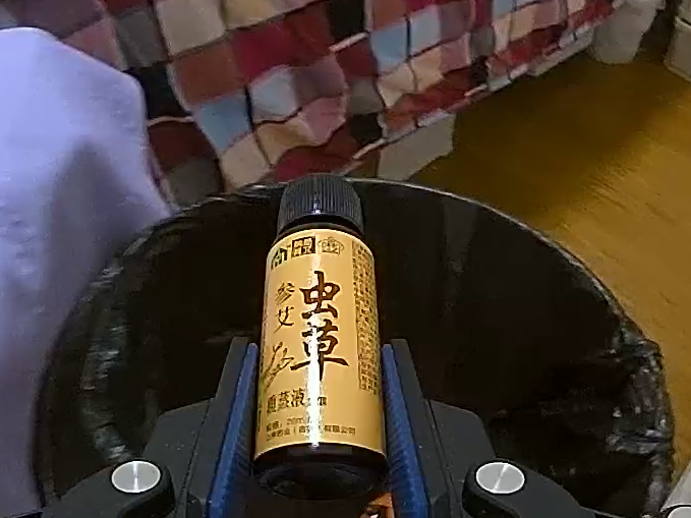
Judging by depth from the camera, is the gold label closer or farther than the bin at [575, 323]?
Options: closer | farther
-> closer
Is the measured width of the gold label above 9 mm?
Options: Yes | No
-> Yes
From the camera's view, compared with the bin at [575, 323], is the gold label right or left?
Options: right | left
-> left
